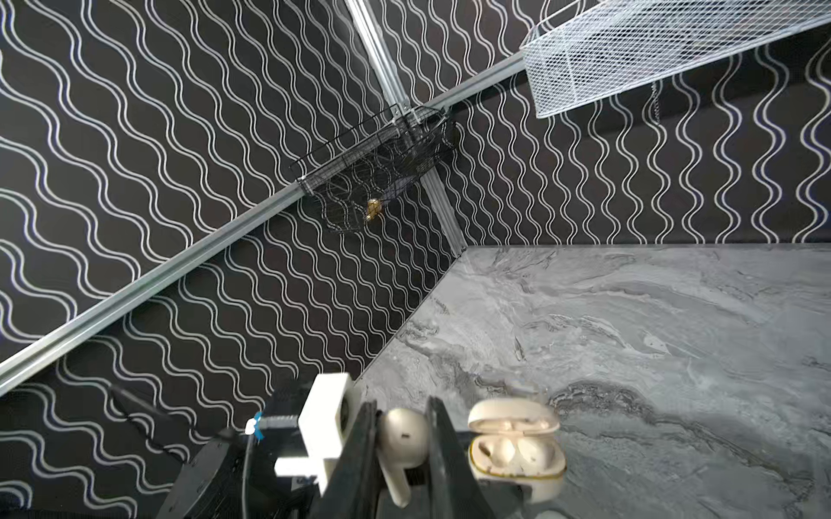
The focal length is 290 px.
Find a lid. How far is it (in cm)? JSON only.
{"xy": [520, 417], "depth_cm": 16.9}
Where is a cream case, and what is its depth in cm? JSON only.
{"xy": [515, 451], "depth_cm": 16.5}
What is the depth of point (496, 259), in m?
0.77
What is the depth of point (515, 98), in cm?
62.0
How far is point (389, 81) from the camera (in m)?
0.76
